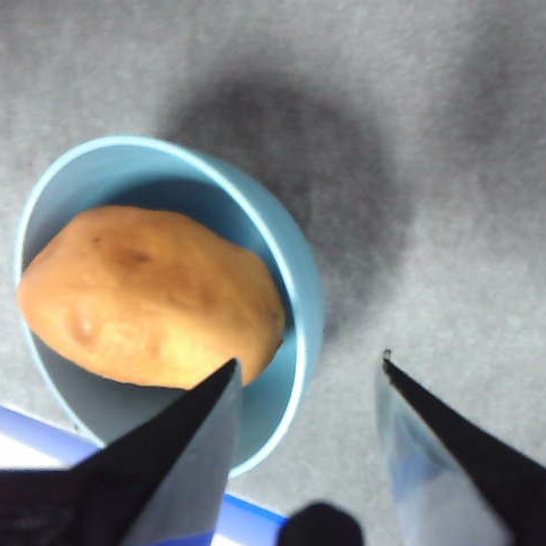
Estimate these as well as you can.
Of the two sideways gaps around the orange-brown potato, is the gap to the left border the larger one?
[A] yes [B] no
[B] no
Would an arrow drawn from the gripper pointing toward the orange-brown potato aim to the right or left?
[A] left [B] right
[A] left
